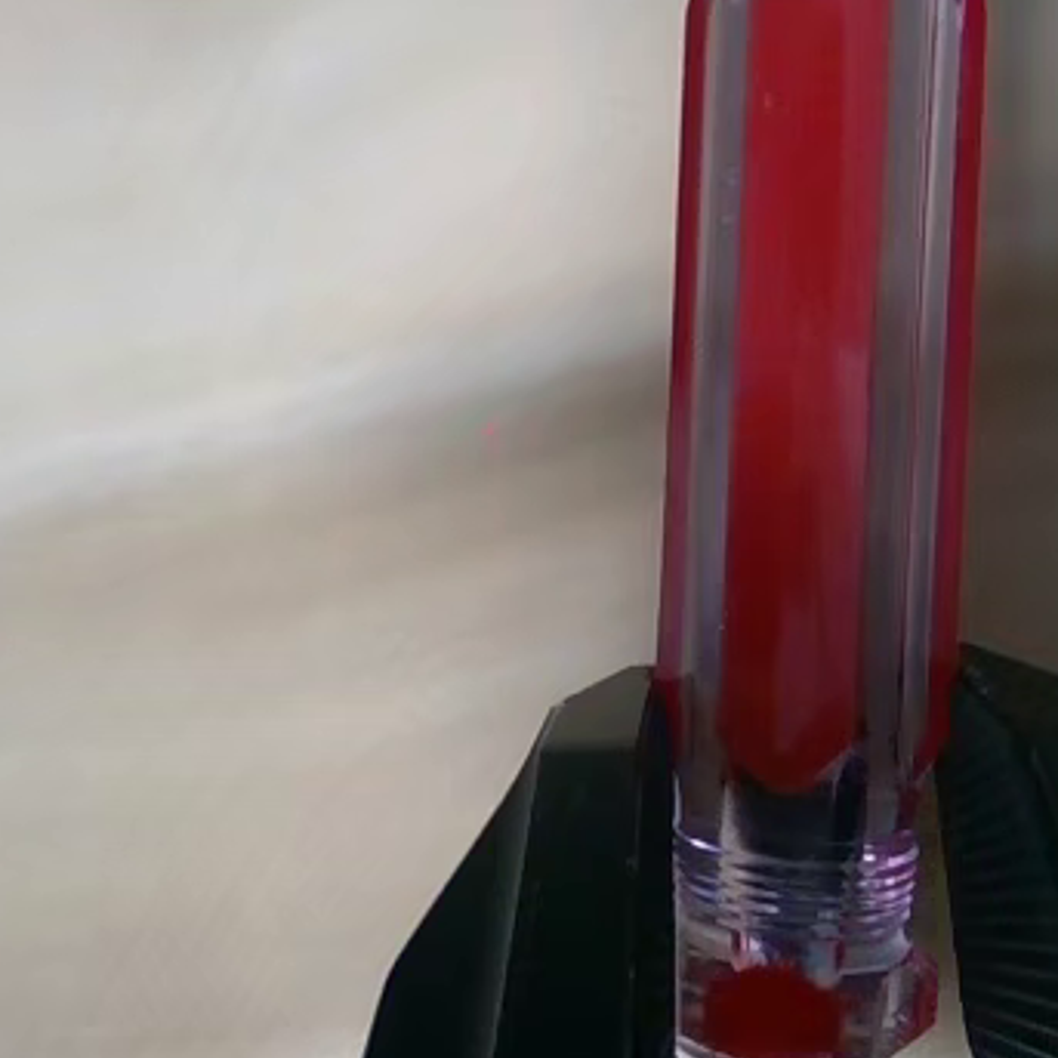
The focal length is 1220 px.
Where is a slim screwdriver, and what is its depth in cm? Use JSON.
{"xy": [815, 368], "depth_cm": 8.5}
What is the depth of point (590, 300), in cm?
11.9
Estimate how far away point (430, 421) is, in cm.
12.2
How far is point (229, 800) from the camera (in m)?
0.123
